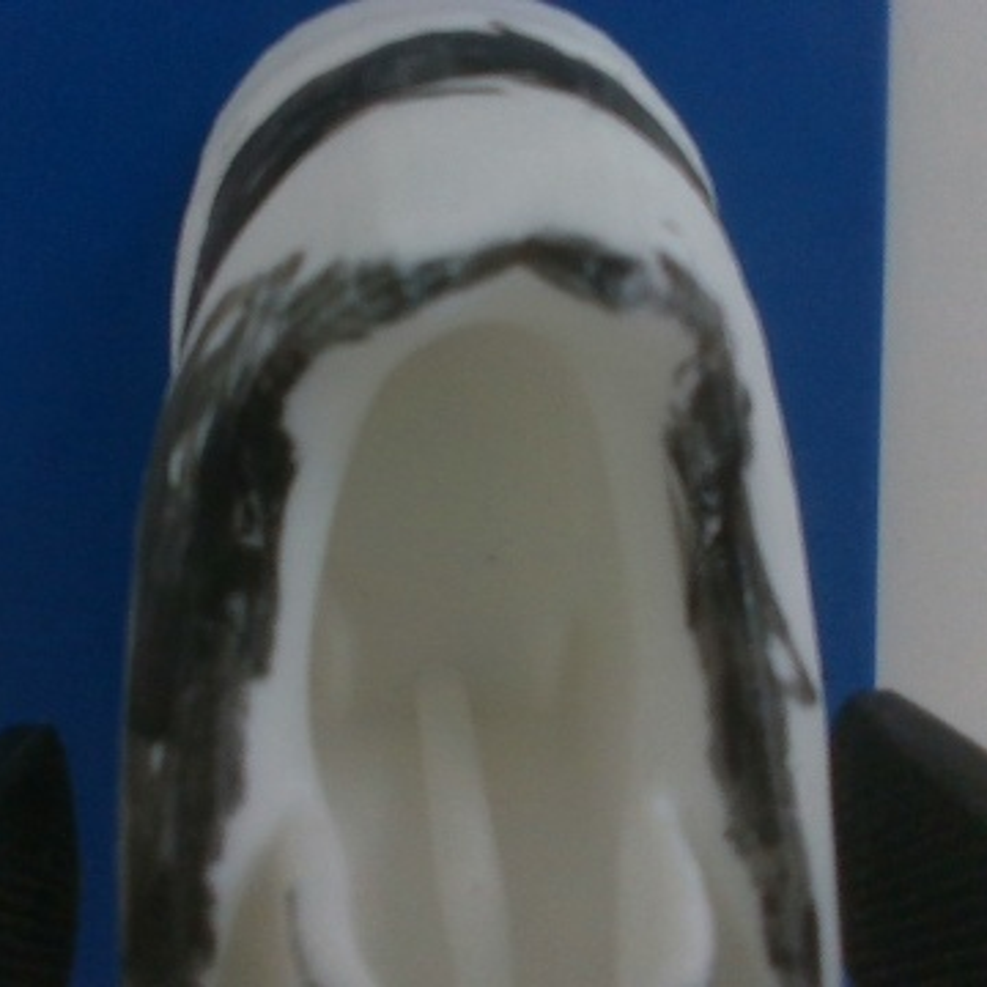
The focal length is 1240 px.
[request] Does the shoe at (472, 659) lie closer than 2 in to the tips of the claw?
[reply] Yes
